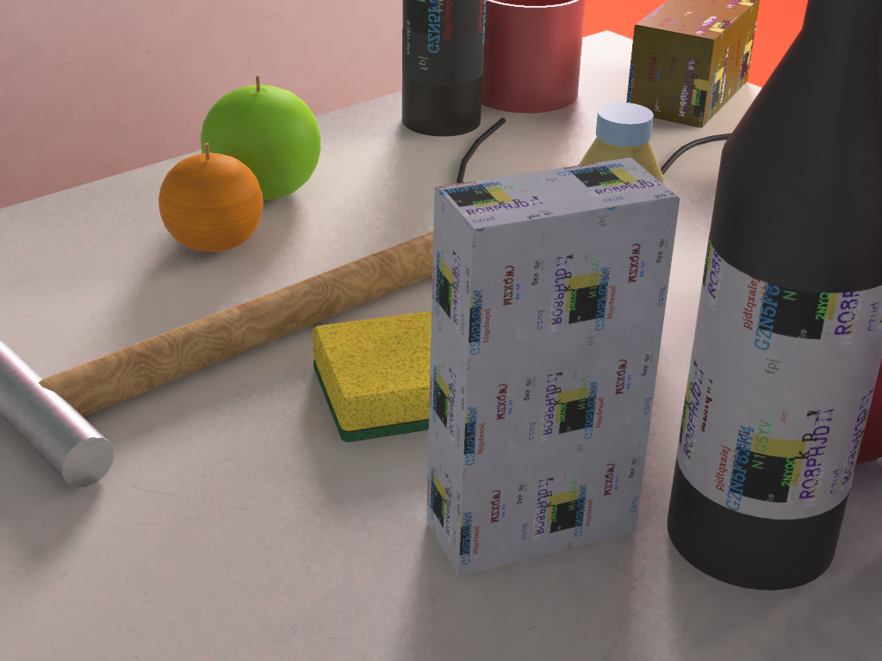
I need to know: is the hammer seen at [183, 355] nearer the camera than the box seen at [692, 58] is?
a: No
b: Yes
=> b
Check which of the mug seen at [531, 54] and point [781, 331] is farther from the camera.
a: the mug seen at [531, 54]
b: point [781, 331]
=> a
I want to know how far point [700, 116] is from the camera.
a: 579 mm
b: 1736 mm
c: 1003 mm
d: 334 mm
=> c
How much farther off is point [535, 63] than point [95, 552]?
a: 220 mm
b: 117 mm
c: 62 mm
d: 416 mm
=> d
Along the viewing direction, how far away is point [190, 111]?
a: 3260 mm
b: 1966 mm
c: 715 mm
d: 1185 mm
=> d
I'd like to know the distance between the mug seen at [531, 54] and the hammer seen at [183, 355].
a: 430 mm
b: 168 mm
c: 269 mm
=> a
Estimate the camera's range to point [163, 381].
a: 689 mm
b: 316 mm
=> a
